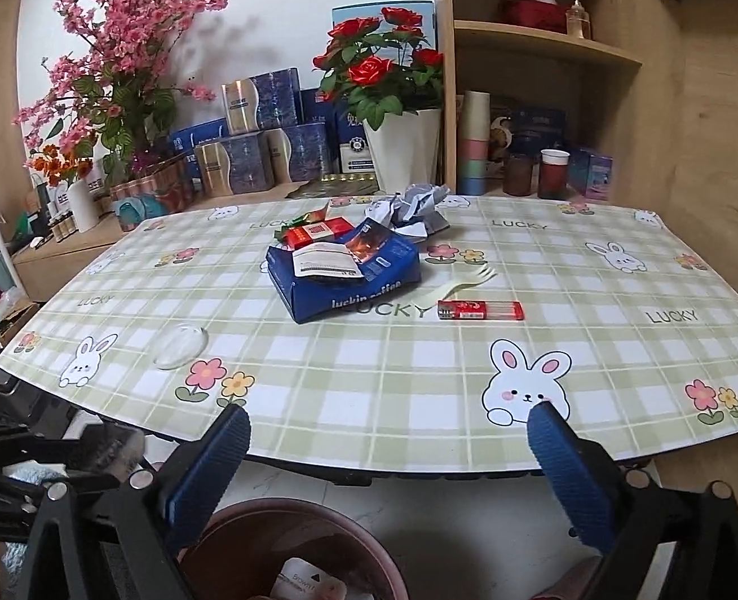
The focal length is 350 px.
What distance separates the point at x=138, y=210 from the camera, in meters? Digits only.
0.792
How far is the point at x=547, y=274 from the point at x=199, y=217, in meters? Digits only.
0.680
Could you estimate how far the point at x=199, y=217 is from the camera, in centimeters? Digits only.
68.7
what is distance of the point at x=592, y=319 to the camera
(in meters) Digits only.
0.307
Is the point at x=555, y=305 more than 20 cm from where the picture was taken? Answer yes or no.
yes
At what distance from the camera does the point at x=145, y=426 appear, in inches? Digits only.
9.5
